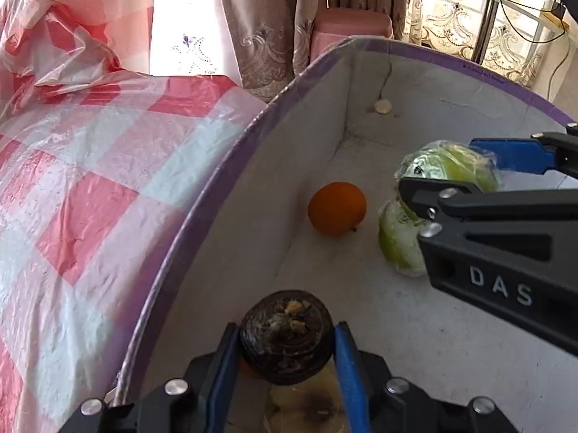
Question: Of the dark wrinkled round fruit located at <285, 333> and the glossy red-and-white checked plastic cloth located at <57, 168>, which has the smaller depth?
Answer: The dark wrinkled round fruit

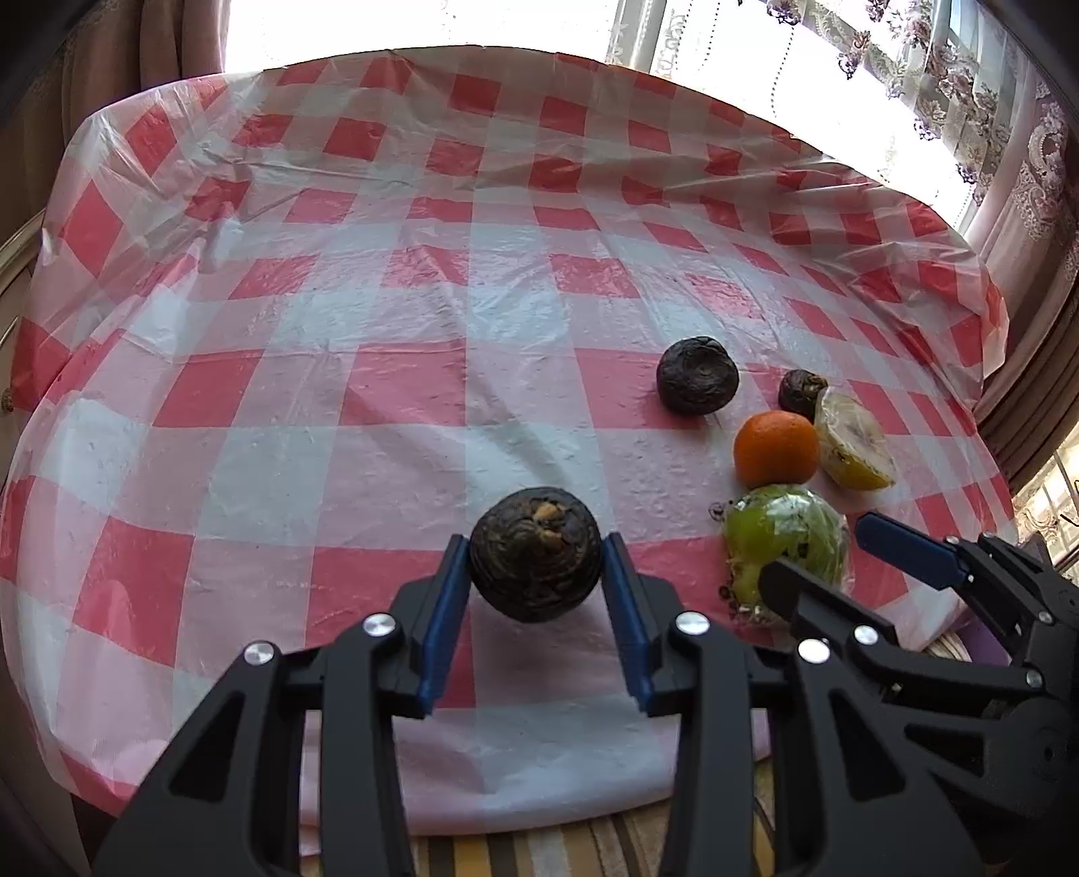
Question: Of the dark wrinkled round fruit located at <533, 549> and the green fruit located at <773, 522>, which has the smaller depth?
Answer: The dark wrinkled round fruit

